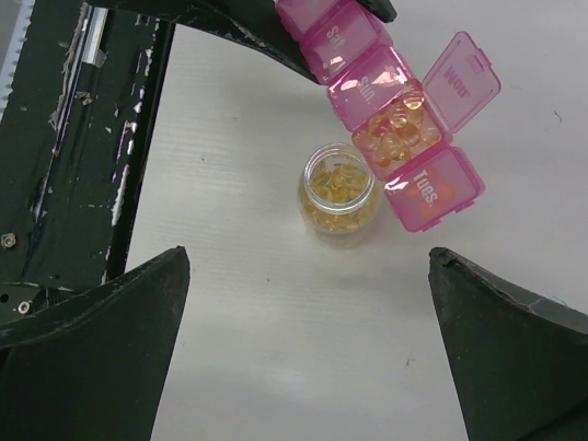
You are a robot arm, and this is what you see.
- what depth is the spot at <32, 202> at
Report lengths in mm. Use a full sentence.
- Looking through the camera, the spot at <32, 202> is about 330 millimetres away.
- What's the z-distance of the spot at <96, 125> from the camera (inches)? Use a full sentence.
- From the viewpoint of this photo, the spot at <96, 125> is 13.5 inches away.
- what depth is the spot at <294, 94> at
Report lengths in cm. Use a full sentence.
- The range from the camera to the spot at <294, 94> is 33.1 centimetres.
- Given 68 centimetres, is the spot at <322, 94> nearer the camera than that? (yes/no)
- Yes
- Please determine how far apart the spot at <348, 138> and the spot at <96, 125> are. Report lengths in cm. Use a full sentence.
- The estimated distance from the spot at <96, 125> to the spot at <348, 138> is 19.9 centimetres.
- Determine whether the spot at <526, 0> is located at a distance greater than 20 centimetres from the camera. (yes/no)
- Yes
